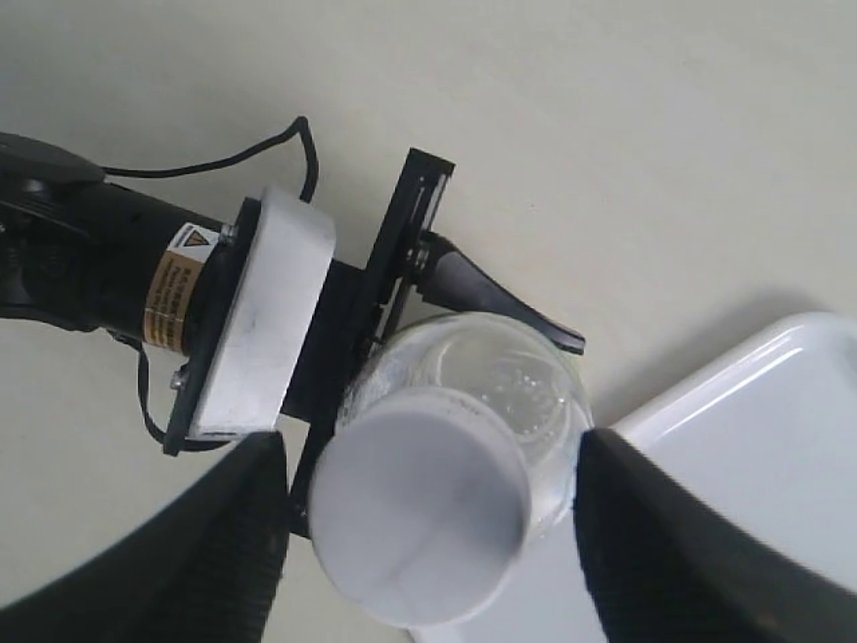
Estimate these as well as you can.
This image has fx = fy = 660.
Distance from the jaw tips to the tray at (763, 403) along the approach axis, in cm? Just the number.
18
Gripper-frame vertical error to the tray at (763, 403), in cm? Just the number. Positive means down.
8
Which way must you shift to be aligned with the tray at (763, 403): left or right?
right
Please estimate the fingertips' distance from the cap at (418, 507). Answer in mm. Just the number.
10
